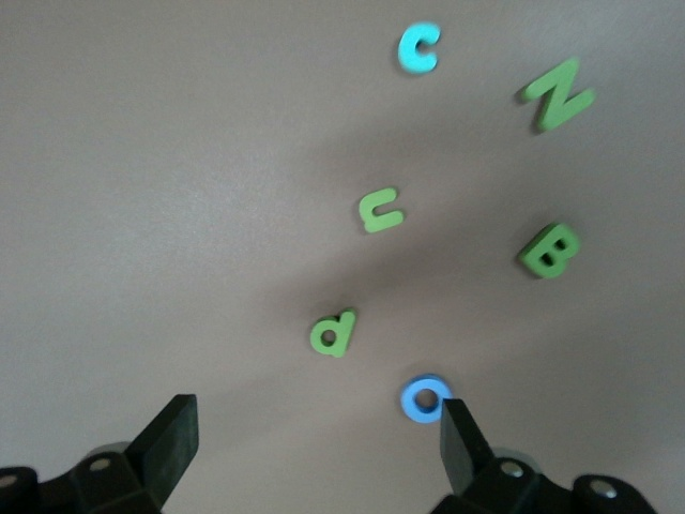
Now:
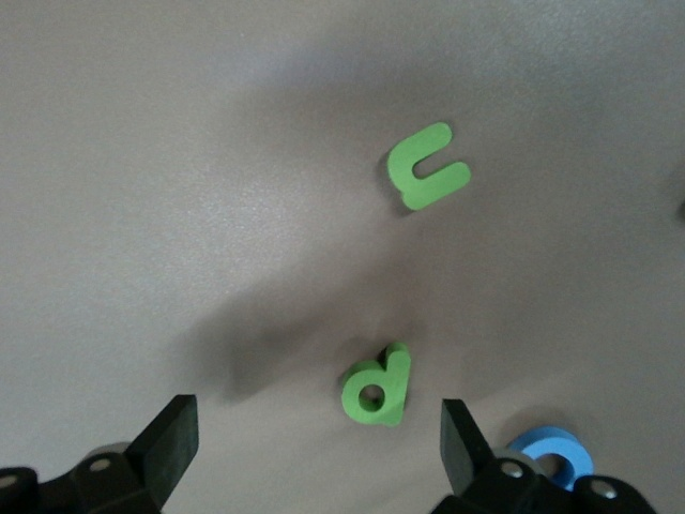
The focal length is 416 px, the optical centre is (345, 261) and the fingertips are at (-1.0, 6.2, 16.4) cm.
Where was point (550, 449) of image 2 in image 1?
[427, 386]
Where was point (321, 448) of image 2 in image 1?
[292, 368]
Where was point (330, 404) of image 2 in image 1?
[302, 340]
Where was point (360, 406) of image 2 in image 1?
[320, 342]
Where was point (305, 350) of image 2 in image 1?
[292, 305]
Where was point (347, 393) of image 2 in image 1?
[314, 333]
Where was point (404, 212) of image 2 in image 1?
[364, 233]
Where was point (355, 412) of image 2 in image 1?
[317, 346]
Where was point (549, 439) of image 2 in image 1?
[428, 380]
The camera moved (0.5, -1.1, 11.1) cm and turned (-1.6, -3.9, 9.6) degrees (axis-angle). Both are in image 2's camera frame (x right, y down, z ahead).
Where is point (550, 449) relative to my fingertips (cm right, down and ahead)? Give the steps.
Same point in image 1: (427, 386)
Lens distortion: small
Without the rotation = (427, 386) rotated by (1.6, 3.9, -9.6) degrees = (475, 358)
Disparity in y = 358 - 449 = -91 px
Pixels from centre = 358 - 261 = 97 px
Depth = (focal length × move down - pixels from centre × move ahead) / disparity = (416 × (-1.1) - 97 × 11.1) / (-91) = (-457.6 - 1076.7) / (-91) = -1534.3 / (-91) = 16.9 cm
Right of the camera = (x - centre x) × depth / focal length = (550 - 345) × 16.9 / 416 = 8.3 cm
Down from the camera = (y - centre y) × depth / focal length = (449 - 261) × 16.9 / 416 = 7.6 cm
Offset = (right, down, depth) - fingertips = (8.3, 7.6, 16.9) - (-1.0, 6.2, 16.4) = (9.3, 1.4, 0.5) cm
Between the fingers? no
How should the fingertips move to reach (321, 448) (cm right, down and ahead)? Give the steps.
Same point in image 1: (292, 368)
Lens distortion: small
Without the rotation = (292, 368) rotated by (1.6, 3.9, -9.6) degrees = (338, 360)
Disparity in y = 360 - 448 = -88 px
Pixels from centre = 360 - 261 = 99 px
Depth = (focal length × move down - pixels from centre × move ahead) / disparity = (416 × (-1.1) - 99 × 11.1) / (-88) = (-457.6 - 1098.9) / (-88) = -1556.5 / (-88) = 17.7 cm
Right of the camera = (x - centre x) × depth / focal length = (321 - 345) × 17.7 / 416 = -1.0 cm
Down from the camera = (y - centre y) × depth / focal length = (448 - 261) × 17.7 / 416 = 8.0 cm
Offset = (right, down, depth) - fingertips = (-1.0, 8.0, 17.7) - (-1.0, 6.2, 16.4) = (0.0, 1.8, 1.3) cm
Between the fingers? no
